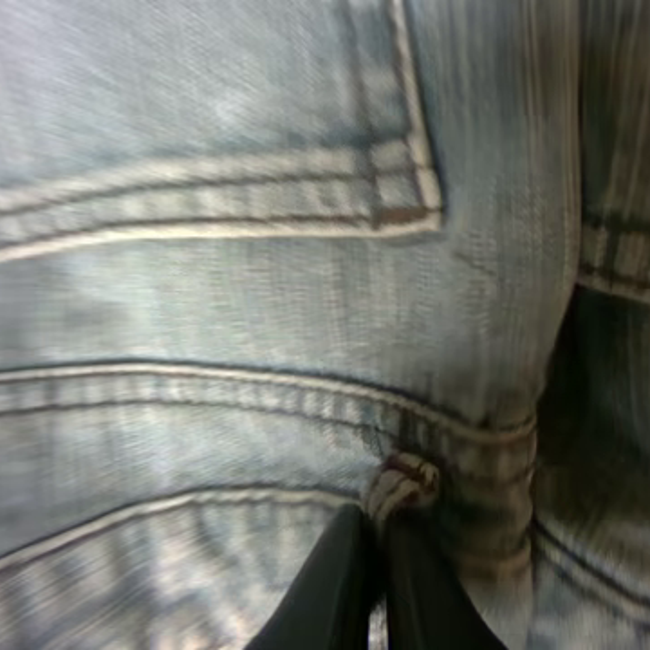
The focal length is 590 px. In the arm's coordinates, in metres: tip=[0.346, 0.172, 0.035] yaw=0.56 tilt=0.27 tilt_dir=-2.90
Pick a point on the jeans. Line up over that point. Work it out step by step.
Jeans: at (239, 242)
Going straight down, the gripper lands at: (416, 433)
Offset right in the image ≈ -0.043 m
Offset up in the image ≈ 0.037 m
Image right, in the arm's axes = (cos(yaw), sin(yaw)) = (cos(0.56), sin(0.56)) = (0.847, 0.531)
Image up, in the arm's axes = (-sin(yaw), cos(yaw)) = (-0.531, 0.847)
Move = offset right × image right + offset up × image up = -0.043 × (0.847, 0.531) + 0.037 × (-0.531, 0.847) = (-0.056, 0.009) m
New position = tip + move = (0.346, 0.172) + (-0.056, 0.009) = (0.290, 0.181) m
Distance to move = √((-0.056)² + 0.009²) = 0.057 m
Lined up before the move (within 0.02 m)? 0.057 ≥ 0.02, so no
